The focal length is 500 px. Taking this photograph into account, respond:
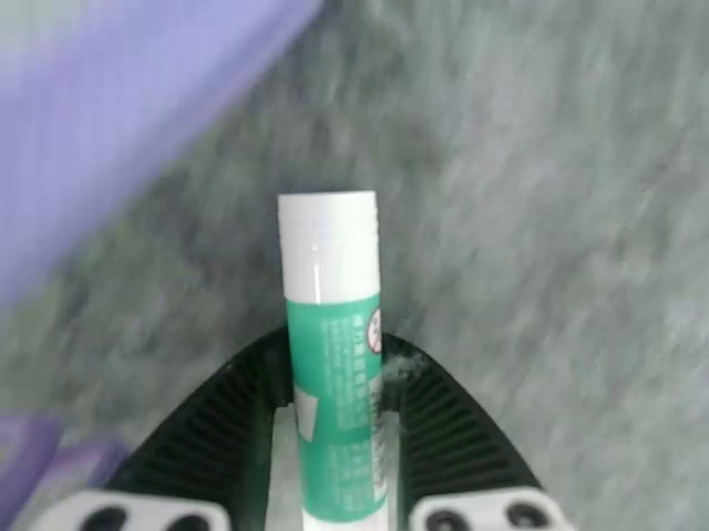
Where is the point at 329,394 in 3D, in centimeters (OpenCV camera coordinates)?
(-0.8, 2.7, 10.4)

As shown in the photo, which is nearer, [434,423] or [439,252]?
[434,423]

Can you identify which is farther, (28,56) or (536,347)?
(536,347)

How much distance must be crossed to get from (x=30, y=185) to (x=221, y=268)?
4.4cm

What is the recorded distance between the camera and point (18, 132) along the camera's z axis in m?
0.10

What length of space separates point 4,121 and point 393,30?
0.276ft

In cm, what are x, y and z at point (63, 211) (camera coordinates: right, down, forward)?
(-6.7, -1.2, 11.1)

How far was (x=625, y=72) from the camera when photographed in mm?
112

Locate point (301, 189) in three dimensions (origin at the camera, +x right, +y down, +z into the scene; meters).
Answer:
(-0.014, -0.017, 0.113)

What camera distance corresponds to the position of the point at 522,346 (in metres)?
0.13

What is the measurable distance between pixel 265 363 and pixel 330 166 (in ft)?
0.15

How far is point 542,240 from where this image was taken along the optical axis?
0.12 m

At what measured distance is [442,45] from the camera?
0.353 feet

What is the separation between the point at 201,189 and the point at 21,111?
0.04 metres

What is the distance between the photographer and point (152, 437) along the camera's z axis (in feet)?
0.29

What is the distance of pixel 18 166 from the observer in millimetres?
107

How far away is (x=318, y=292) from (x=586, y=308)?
0.231 ft

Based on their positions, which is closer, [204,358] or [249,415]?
[249,415]

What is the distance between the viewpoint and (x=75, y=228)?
0.367ft

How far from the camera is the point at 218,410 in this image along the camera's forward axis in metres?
0.10

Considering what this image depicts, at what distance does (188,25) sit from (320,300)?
0.06 meters
